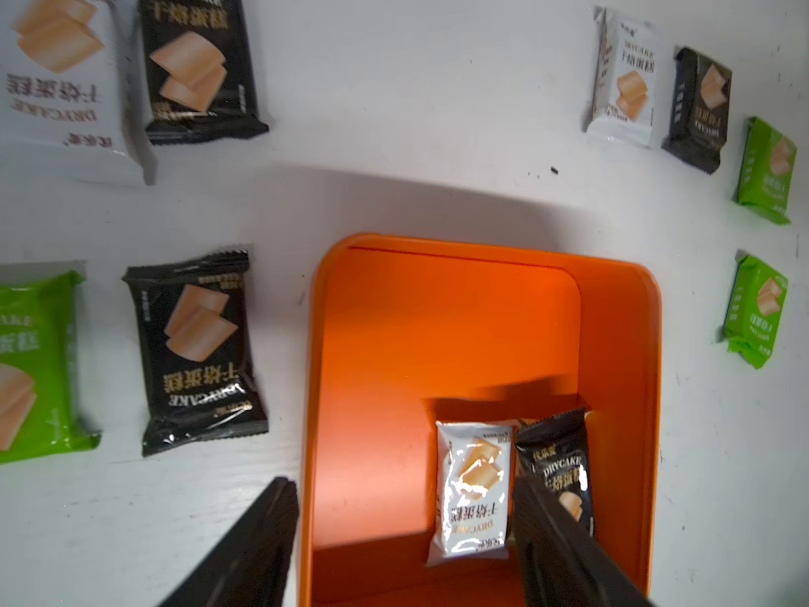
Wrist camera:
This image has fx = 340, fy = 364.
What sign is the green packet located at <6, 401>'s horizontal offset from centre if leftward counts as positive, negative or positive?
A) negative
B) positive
B
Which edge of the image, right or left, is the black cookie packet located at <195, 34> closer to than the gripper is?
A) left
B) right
A
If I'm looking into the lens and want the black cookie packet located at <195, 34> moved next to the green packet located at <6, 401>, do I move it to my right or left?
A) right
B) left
A
